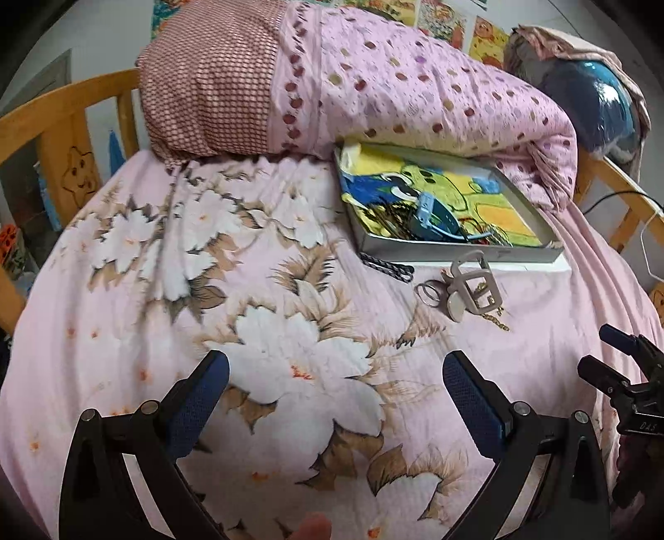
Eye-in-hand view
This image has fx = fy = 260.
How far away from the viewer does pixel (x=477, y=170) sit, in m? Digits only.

0.428

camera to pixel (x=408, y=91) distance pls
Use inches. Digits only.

11.4

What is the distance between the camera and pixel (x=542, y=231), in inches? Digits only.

12.8

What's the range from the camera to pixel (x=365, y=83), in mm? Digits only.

276

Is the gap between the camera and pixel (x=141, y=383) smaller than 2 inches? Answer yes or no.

No

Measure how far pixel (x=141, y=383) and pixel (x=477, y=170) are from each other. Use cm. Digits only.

60.0

